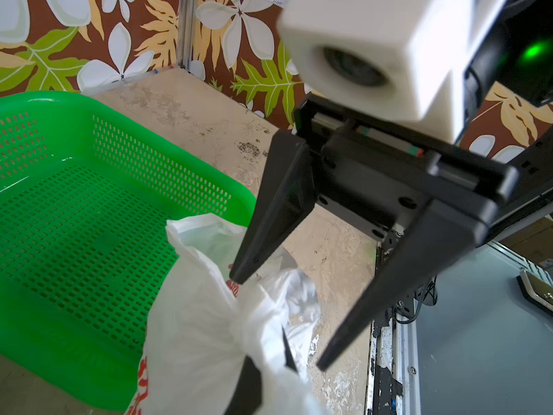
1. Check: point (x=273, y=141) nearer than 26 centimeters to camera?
yes
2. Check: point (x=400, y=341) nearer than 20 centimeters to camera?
no
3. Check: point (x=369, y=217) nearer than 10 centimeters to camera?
no
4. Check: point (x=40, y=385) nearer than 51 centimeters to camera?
yes
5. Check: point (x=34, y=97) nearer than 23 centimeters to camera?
no
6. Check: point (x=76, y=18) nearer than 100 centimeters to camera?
yes
